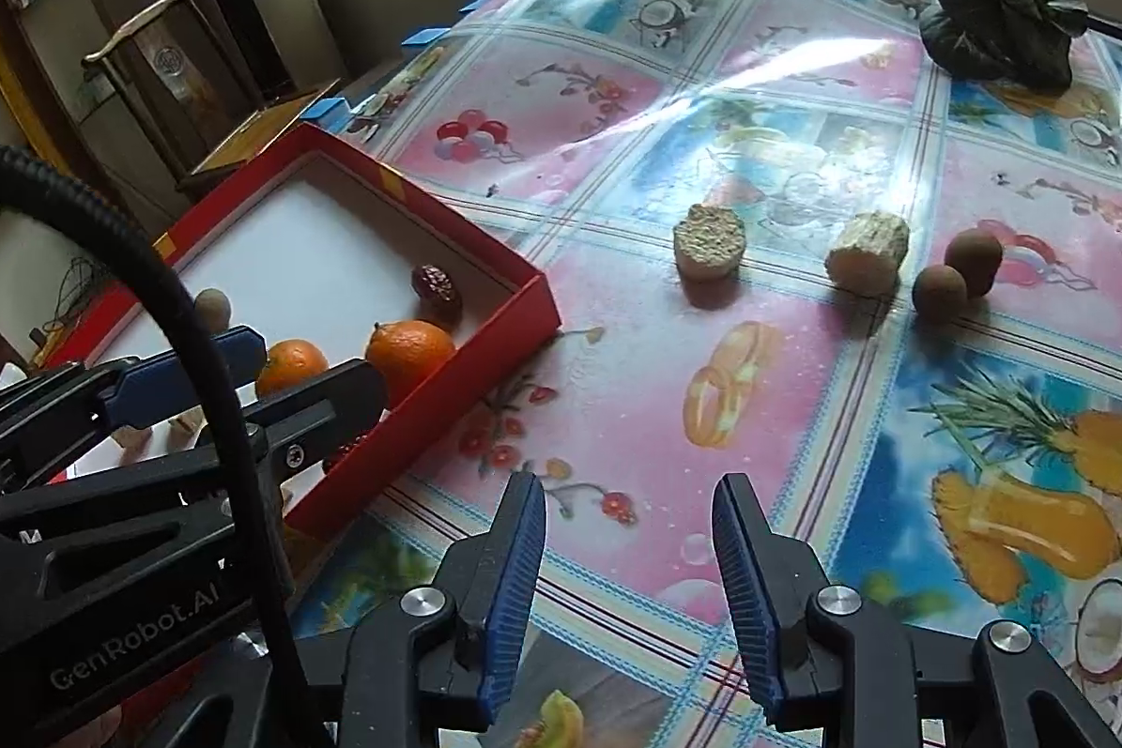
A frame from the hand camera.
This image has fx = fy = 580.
If you slide a sheet of paper up over the printed photo from its bottom edge, which of the pale chunk or the dark leafy plant gets hidden first? -> the pale chunk
If you faced the camera, which of your ears, right or left, would be nearer to the dark leafy plant? -> left
Rebuilding this photo as paper cutout layers, should the dark leafy plant be placed in front of the pale chunk? -> no
Should the operator aim the camera further right or left to push the pale chunk out of the frame sooner? -> left
After flipping this image so top swaps with bottom, is the pale chunk on the left or right? -> right
